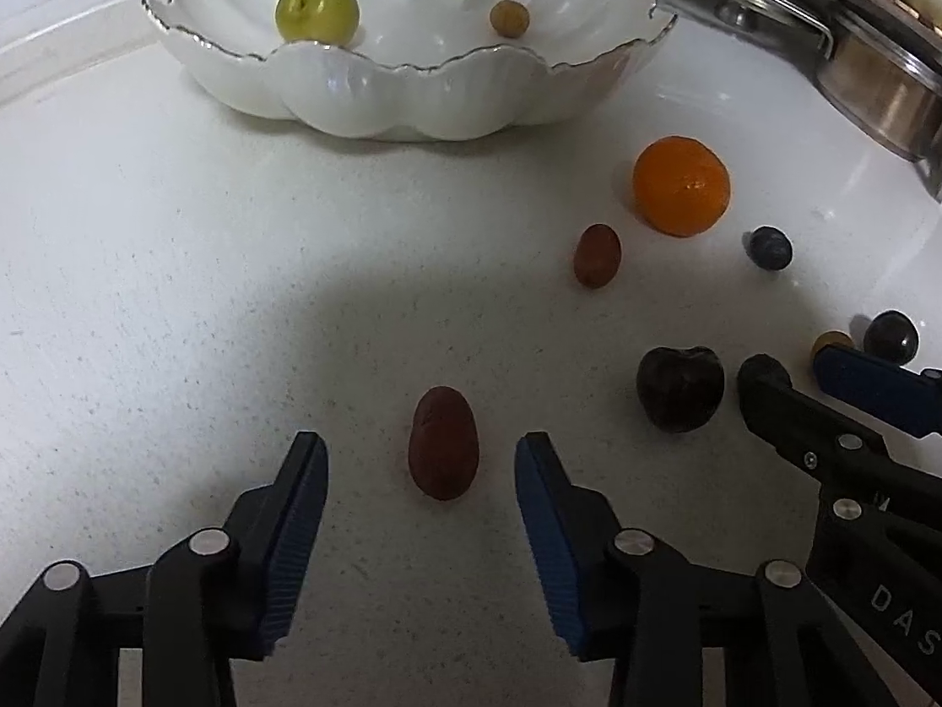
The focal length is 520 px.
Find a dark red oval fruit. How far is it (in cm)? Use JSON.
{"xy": [442, 445], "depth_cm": 13.5}
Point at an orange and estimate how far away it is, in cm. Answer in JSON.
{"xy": [681, 182], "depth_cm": 19.1}
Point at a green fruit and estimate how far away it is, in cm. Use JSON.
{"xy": [321, 10], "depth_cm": 24.7}
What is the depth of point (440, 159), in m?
0.23
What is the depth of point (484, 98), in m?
0.18
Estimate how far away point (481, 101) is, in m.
0.18
